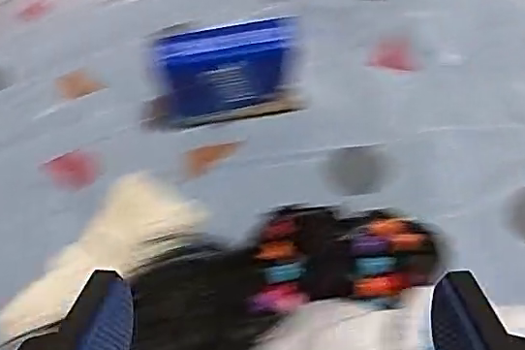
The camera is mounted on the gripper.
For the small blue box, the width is 0.071 m.
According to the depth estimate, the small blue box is 0.305 m from the camera.
